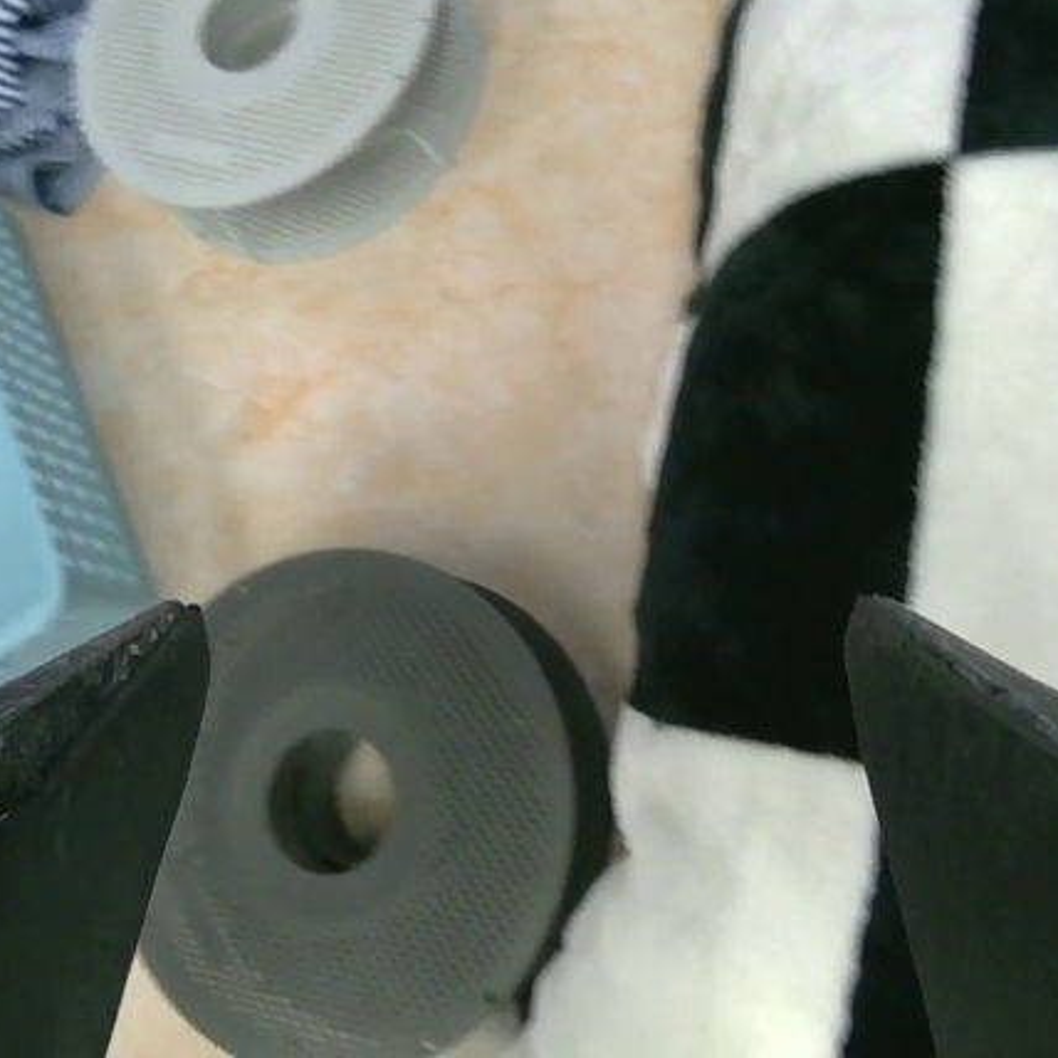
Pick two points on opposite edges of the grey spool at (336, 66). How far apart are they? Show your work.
True size ≈ 20.6 cm
Edge pixels: (80, 66), (483, 66)
Apparent size = 483 − 80 = 403 px
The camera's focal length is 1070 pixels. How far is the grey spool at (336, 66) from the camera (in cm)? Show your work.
Distance from the camera = focal length × true size / apparent size = 1070 × 20.6 / 403 = 54.7 cm
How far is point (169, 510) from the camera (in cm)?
54.6
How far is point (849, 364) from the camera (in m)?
0.28
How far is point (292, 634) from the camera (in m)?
0.44
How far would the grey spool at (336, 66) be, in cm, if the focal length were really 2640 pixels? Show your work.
Distance from the camera = focal length × true size / apparent size = 2640 × 20.6 / 403 = 134.9 cm
